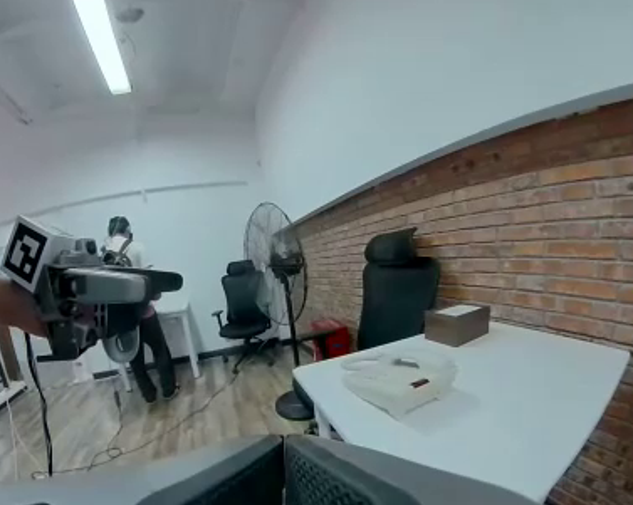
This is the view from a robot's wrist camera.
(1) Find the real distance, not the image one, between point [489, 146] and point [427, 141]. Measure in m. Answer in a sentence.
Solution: The 3D distance between point [489, 146] and point [427, 141] comes to 0.25 m.
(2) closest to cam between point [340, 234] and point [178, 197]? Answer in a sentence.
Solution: Weighing point [340, 234] against point [178, 197] for camera distance, the nearer is point [340, 234].
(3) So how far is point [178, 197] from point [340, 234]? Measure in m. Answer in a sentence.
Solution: The straight-line distance between point [178, 197] and point [340, 234] is 2.14 m.
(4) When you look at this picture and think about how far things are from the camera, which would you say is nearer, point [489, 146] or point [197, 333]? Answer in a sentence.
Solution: Looking at point [489, 146] and point [197, 333], what sits nearer the lens is point [489, 146].
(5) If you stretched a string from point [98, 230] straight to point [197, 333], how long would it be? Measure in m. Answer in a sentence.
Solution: A straight line from point [98, 230] to point [197, 333] would be 1.79 m long.
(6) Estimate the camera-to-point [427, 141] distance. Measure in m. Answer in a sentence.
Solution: The estimated depth of point [427, 141] from the camera is 1.05 m.
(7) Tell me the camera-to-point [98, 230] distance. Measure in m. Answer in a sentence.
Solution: From the viewpoint of this photo, point [98, 230] is 2.48 m away.
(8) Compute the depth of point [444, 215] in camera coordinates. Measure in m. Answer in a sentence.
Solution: The range from the camera to point [444, 215] is 1.17 m.
